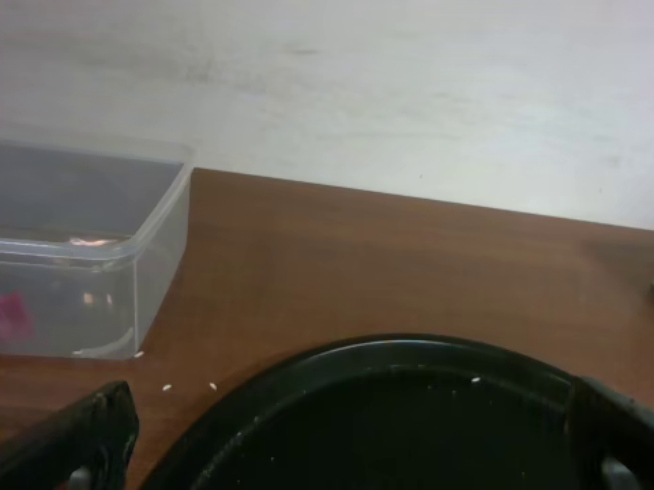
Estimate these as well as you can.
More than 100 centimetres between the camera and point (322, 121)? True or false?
False.
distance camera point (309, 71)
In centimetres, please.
53.7 centimetres or so.
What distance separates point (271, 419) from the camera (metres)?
Roughly 0.283 metres from the viewpoint.
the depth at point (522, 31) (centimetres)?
The camera is 49.3 centimetres from point (522, 31).
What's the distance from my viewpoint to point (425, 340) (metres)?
I'd say 0.342 metres.
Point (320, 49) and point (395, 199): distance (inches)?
Best guess: 8.4 inches.
